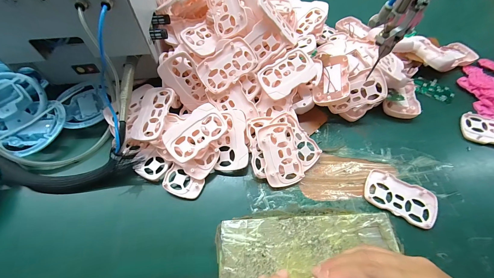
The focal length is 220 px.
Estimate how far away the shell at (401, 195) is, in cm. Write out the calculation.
Edges: (365, 180), (437, 217)
Real size ≈ 11.0 cm
Size in the image = √((437 − 365)² + (217 − 180)²) = 81 px
Depth = focal length × real size ÷ size in the image = 220 × 11.0 ÷ 81 = 29.9 cm
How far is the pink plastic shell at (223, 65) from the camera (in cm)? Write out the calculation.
Edges: (202, 83), (251, 48)
Real size ≈ 9.1 cm
Size in the image = √((251 − 202)² + (83 − 48)²) = 60 px
Depth = focal length × real size ÷ size in the image = 220 × 9.1 ÷ 60 = 33.4 cm
